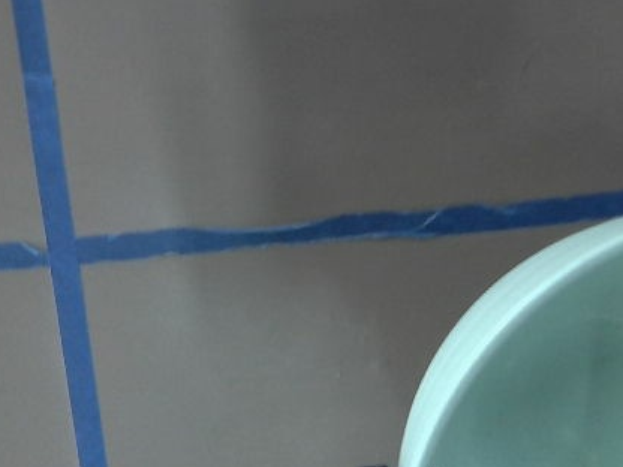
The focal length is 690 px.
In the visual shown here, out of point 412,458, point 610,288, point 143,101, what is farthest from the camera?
point 143,101

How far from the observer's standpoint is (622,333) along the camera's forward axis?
7.22 inches

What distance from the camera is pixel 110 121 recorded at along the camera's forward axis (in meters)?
0.247

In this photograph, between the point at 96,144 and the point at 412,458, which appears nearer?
the point at 412,458

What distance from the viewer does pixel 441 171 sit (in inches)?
9.92

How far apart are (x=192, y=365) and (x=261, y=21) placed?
12.6cm

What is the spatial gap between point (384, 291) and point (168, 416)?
0.304 feet

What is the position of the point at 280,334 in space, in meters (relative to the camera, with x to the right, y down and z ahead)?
(-0.011, 0.037, 0.256)

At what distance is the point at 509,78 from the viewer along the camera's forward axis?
0.249 m

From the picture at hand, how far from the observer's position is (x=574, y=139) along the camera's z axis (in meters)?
0.252

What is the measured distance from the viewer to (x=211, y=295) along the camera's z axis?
0.833 ft

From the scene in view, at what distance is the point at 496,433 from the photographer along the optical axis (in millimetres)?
185

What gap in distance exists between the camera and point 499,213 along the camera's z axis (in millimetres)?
254

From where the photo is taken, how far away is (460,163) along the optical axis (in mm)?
252

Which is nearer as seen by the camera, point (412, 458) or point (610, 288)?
point (412, 458)

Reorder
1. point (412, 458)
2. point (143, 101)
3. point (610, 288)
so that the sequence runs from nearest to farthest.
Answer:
point (412, 458)
point (610, 288)
point (143, 101)

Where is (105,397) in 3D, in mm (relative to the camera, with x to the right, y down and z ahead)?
(-76, 60, 257)

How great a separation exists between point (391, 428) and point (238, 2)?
0.165 meters

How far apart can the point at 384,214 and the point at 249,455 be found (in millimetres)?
104

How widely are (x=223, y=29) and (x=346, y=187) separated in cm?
6.9

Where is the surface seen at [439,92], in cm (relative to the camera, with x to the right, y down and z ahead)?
(4.6, -5.1, 24.9)

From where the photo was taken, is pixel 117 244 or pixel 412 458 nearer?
pixel 412 458

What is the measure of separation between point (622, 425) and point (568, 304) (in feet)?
0.137
